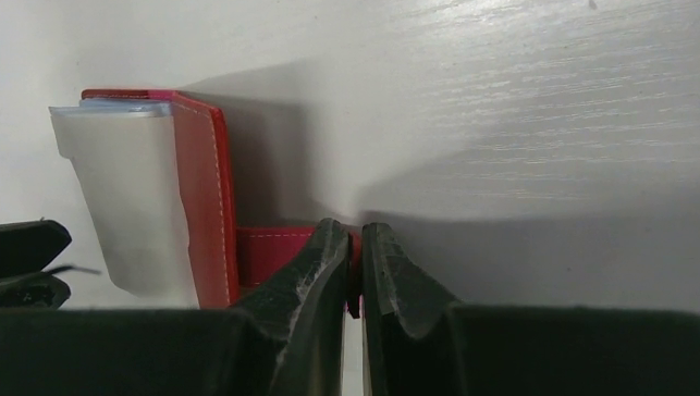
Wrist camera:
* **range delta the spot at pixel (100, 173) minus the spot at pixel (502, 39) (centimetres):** 10.1
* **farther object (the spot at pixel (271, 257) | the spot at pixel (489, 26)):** spot at pixel (271, 257)
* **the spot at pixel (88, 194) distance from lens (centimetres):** 22.3
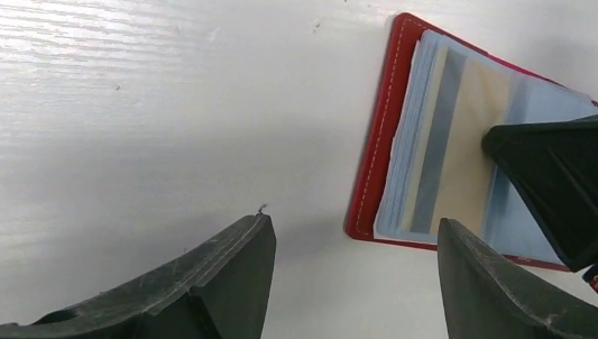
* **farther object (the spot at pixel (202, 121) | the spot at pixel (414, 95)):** spot at pixel (414, 95)
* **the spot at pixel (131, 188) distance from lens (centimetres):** 18.0
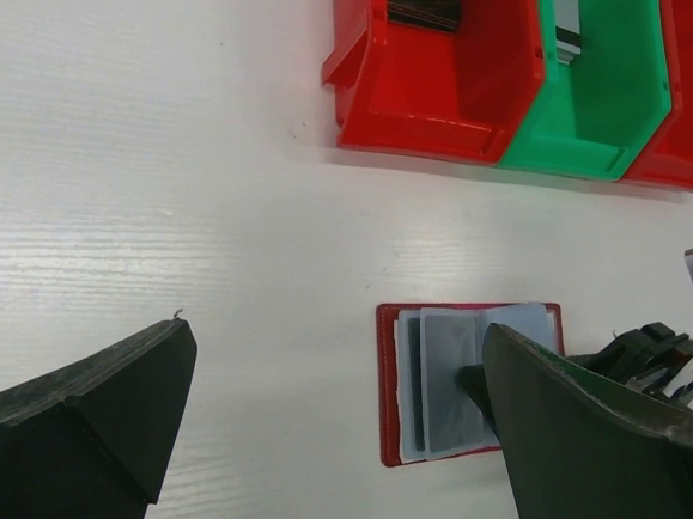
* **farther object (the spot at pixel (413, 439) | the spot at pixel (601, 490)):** spot at pixel (413, 439)
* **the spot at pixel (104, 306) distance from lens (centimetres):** 27.6
